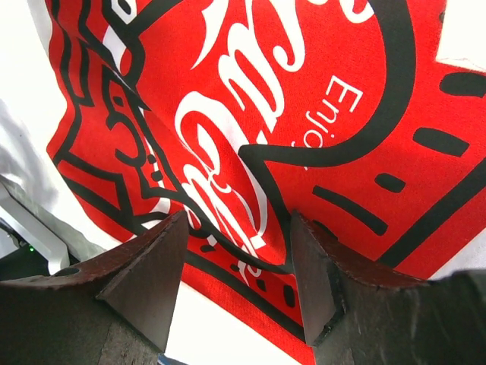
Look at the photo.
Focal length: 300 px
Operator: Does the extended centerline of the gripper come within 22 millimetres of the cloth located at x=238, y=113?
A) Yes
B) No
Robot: B
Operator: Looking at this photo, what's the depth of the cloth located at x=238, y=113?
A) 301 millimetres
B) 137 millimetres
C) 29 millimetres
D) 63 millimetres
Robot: B
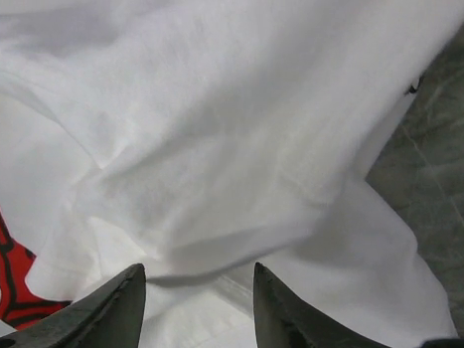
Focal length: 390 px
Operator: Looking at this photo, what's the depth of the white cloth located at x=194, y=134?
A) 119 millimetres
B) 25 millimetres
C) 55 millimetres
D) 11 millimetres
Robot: A
